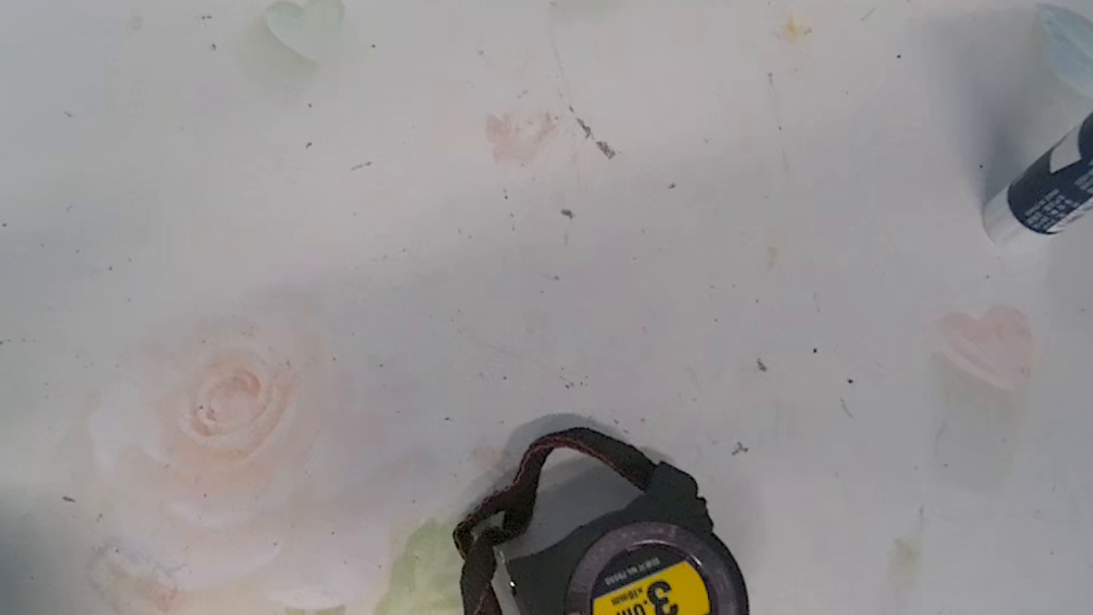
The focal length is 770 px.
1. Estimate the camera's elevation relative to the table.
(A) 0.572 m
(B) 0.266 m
(B)
